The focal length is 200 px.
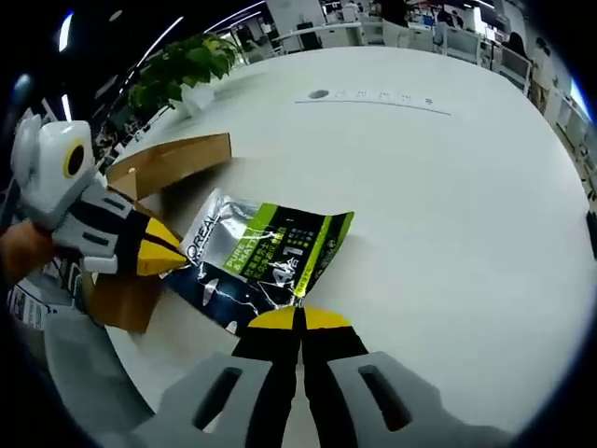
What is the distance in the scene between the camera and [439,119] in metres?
0.215

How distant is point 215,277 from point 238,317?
40 mm

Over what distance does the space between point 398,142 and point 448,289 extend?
7.10 inches

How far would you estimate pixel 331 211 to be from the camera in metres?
0.188

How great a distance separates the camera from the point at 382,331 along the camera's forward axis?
0.121 metres

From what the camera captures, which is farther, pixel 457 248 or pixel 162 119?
pixel 162 119

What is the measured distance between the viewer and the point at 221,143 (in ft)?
0.793

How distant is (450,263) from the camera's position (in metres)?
0.128

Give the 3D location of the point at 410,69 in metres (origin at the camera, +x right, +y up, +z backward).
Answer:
(0.290, 0.394, -0.335)

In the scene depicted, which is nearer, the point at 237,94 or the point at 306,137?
the point at 306,137

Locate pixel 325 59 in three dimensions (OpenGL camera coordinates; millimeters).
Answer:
(86, 547, -497)

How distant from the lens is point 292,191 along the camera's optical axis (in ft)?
0.703

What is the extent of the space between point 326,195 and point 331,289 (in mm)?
95

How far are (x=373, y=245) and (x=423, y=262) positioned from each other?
0.153 ft

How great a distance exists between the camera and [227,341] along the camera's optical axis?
147mm

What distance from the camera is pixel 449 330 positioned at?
0.332 ft

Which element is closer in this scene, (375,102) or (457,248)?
(457,248)

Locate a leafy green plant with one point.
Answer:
(181, 65)
